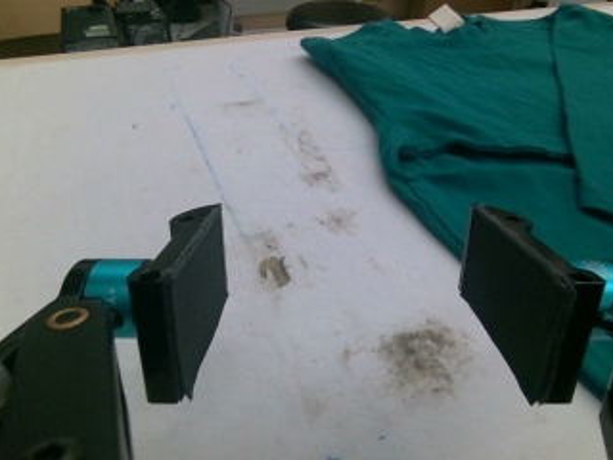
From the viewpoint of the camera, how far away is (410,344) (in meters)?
0.148

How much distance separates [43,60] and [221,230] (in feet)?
1.108

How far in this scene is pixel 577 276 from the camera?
7.3cm

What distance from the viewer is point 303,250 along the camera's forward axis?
0.596ft

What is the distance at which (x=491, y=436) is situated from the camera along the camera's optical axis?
0.124 metres

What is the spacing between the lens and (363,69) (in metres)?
0.290

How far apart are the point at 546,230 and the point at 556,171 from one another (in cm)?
4.9

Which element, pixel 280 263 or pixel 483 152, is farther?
pixel 483 152

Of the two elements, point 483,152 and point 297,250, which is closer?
point 297,250

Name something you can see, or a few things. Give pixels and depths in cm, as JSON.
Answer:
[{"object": "shirt", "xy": [516, 106], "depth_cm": 28.0}]

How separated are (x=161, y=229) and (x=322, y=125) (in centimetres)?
12.8

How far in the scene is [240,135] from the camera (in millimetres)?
256

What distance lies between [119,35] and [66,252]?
4.556 ft

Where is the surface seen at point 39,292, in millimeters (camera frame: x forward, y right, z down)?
(160, -103, 24)

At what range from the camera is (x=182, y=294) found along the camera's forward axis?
7.8 cm

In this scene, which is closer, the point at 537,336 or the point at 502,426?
the point at 537,336

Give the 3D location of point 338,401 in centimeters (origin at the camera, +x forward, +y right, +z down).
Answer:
(13.1, 1.0, 5.4)

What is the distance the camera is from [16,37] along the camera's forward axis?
1.768 meters
